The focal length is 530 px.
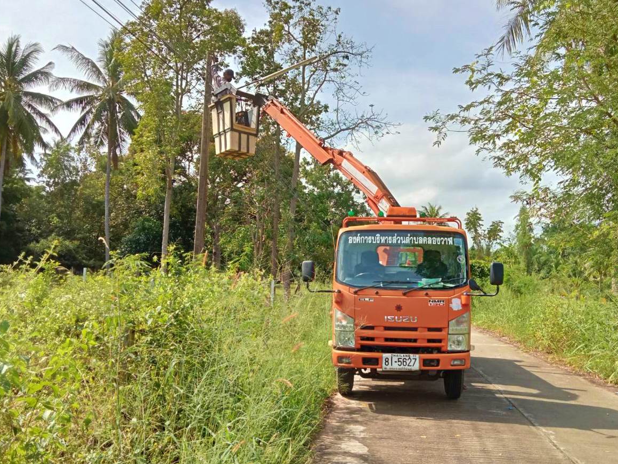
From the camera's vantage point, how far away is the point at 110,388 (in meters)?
4.31

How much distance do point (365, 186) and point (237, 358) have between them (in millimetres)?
5445

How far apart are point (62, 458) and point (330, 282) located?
387 inches

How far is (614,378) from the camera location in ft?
26.8

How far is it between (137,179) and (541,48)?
19.4 meters

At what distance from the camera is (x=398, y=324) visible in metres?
6.59

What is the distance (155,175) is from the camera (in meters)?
23.2

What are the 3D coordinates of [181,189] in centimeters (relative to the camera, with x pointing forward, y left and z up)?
(3464, 815, 276)

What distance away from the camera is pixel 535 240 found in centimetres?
972

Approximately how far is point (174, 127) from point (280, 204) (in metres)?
6.29

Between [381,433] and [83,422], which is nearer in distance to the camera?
[83,422]

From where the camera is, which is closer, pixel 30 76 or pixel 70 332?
pixel 70 332

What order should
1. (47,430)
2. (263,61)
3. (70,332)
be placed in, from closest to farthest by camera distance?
(47,430)
(70,332)
(263,61)

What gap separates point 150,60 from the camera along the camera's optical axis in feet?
75.7

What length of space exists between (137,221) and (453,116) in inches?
1126

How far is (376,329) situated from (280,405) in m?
2.08

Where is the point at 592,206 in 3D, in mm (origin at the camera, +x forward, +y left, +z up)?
(7830, -4318, 385)

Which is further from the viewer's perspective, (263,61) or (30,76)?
(30,76)

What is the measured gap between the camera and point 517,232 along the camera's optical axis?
37.5ft

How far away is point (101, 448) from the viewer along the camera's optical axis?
3986 millimetres

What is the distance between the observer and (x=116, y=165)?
33.5 metres

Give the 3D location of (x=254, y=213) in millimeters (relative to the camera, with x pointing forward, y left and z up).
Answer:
(21834, 2217, 774)

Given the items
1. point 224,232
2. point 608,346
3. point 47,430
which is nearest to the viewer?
point 47,430
